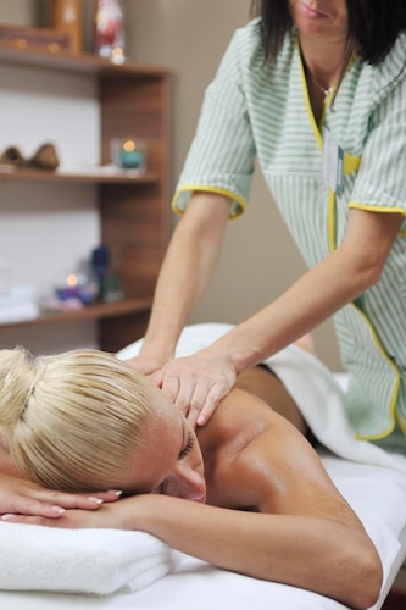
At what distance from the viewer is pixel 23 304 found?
124 inches

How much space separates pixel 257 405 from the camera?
152 cm

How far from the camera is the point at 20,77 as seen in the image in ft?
11.6

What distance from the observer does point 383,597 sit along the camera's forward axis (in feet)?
4.42

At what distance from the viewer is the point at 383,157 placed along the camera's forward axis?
5.17ft

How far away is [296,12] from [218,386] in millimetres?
653

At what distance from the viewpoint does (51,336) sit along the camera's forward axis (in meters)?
3.74

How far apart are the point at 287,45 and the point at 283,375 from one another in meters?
0.61

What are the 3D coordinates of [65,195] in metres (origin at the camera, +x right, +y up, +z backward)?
(-0.54, 0.43, -3.75)

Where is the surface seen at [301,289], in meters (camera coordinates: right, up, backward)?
(0.16, 0.02, -1.57)

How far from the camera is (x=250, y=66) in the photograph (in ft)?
5.89

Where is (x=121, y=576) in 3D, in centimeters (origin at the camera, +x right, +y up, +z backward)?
(-9, -31, -109)

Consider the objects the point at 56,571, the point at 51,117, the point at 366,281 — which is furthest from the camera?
the point at 51,117

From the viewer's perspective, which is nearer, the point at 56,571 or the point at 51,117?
the point at 56,571

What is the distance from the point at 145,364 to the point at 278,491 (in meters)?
0.36

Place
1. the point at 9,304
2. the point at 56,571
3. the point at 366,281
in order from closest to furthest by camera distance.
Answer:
the point at 56,571
the point at 366,281
the point at 9,304

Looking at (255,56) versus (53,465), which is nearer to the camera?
(53,465)

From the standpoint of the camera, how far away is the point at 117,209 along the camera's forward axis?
3851 millimetres

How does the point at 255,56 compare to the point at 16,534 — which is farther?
the point at 255,56

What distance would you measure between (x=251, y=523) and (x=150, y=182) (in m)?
2.68

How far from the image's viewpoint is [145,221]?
378cm

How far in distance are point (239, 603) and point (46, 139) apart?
9.27ft

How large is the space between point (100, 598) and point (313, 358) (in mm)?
977
